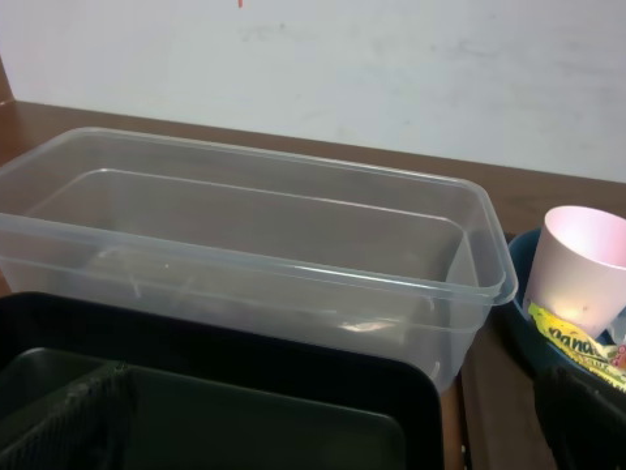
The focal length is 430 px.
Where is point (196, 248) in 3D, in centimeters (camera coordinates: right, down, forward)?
(-5.9, 0.7, 21.9)

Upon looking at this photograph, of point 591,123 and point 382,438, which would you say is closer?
point 382,438

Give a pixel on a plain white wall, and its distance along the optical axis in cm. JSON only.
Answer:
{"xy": [442, 65], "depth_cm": 52.1}

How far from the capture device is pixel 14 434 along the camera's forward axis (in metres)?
0.066

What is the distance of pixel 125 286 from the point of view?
24.8 centimetres

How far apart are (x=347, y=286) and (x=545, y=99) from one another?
45.8cm

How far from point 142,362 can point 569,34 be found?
0.556 m

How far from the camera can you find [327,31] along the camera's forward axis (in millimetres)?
524

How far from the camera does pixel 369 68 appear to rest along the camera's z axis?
1.767ft

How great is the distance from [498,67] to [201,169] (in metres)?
0.395

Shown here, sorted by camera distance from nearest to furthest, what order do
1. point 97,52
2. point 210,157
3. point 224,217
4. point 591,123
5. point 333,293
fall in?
point 333,293
point 210,157
point 224,217
point 591,123
point 97,52

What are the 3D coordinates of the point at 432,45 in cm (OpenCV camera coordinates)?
(14.7, -23.3, 51.0)

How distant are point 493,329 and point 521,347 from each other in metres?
0.036

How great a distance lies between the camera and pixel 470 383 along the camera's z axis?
0.273 meters

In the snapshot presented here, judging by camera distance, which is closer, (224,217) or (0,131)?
(224,217)

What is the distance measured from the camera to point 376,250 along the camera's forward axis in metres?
0.347

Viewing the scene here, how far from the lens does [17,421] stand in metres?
0.069

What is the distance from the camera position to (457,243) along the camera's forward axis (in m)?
0.316
